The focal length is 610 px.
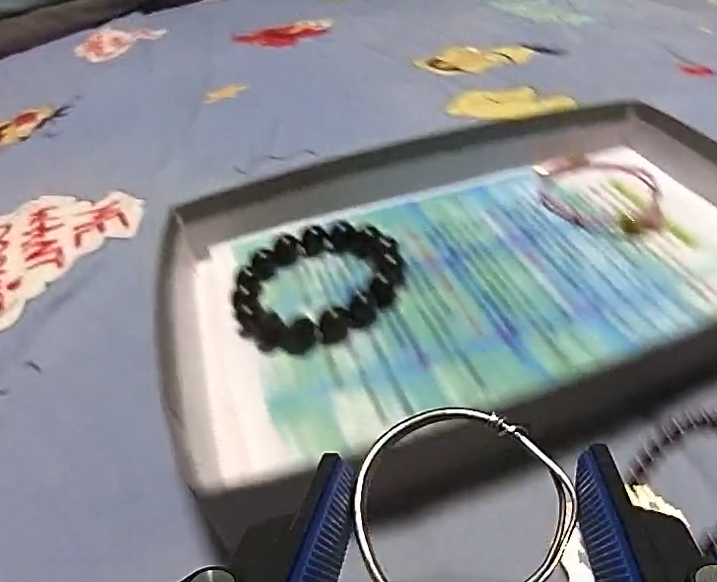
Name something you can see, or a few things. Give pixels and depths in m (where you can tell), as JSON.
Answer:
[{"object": "black bead bracelet", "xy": [318, 289]}, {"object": "bedsheet", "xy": [5, 455], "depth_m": 0.227}]

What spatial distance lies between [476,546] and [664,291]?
156mm

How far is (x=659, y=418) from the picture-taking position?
7.78 inches

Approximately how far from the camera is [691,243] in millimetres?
281

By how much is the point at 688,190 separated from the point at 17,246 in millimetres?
430

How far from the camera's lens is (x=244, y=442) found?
0.725 feet

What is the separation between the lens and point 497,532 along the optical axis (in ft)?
0.579

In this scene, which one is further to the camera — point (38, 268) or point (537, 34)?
point (537, 34)

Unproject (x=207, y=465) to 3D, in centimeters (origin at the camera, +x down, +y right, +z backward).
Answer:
(6.0, -5.4, -20.3)

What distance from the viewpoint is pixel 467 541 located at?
176 millimetres

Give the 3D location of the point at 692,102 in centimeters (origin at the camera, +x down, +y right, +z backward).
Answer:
(-16.5, 27.5, -43.8)

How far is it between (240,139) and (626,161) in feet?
0.922

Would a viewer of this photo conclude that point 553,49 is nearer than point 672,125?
No

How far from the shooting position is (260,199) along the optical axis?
32.4cm

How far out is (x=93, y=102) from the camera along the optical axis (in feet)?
1.956

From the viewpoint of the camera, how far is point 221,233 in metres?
0.326

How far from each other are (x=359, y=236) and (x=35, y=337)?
18.1 cm

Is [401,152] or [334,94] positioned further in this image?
[334,94]
